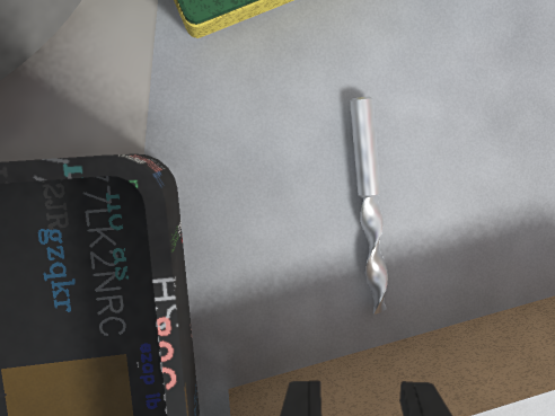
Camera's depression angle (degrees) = 81
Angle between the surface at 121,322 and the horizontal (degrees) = 0
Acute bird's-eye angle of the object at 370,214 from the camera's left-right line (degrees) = 84
